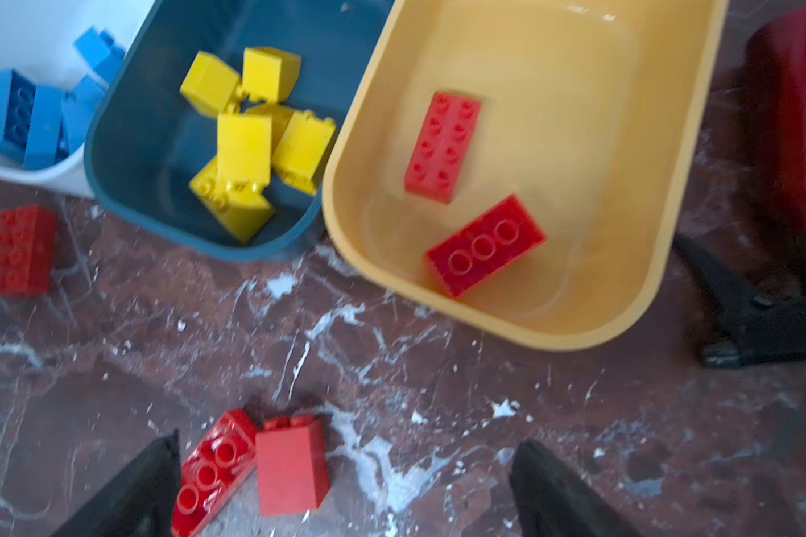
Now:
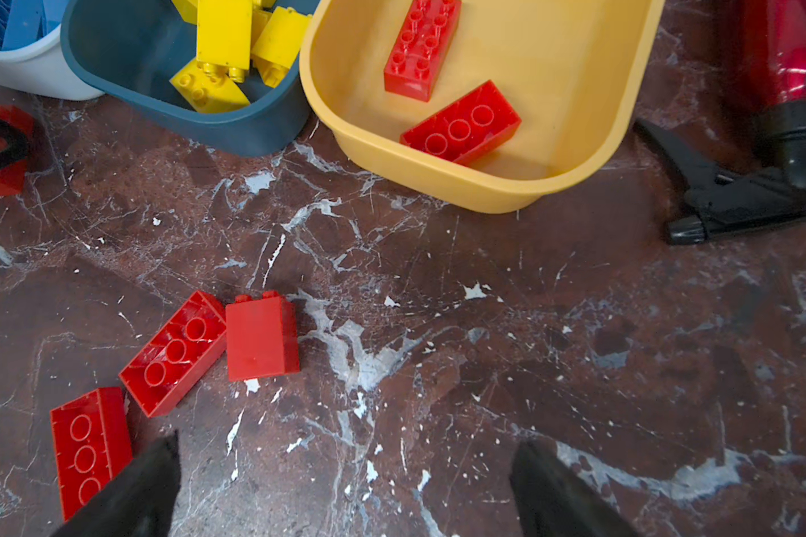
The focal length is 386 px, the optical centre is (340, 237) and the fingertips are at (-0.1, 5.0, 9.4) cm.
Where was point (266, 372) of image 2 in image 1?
[298, 507]
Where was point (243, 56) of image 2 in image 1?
[263, 172]
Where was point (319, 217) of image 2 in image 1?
[343, 325]
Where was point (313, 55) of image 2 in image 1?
[335, 190]
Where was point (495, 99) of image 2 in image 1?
[519, 214]
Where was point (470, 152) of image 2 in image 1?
[496, 272]
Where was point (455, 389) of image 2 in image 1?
[486, 514]
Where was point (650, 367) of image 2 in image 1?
[686, 496]
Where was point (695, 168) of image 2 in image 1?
[729, 287]
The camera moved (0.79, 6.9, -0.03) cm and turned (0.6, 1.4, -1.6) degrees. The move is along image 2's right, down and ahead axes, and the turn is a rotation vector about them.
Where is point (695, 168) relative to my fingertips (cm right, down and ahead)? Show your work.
Match in image 1: (729, 287)
Lens distortion: small
Without the rotation = (729, 287) rotated by (-0.6, -1.4, 1.6) degrees = (709, 300)
Disparity in y = 300 − 168 = 132 px
Pixels from centre = 300 − 237 = 63 px
Depth = (focal length × move down − pixels from centre × move ahead) ÷ disparity = (386 × 6.9 − 63 × (-0.03)) ÷ 132 = (2663.4 − (-1.89)) ÷ 132 = 2665.29 ÷ 132 = 20.2 cm
Right of the camera ≈ 18.7 cm
Down from the camera ≈ -3.4 cm
Offset = (right, down, depth) − fingertips = (18.7, -3.4, 20.2) − (-0.1, 5.0, 9.4) = (18.8, -8.4, 10.8) cm
If I closed now, would that point be between the fingertips? no
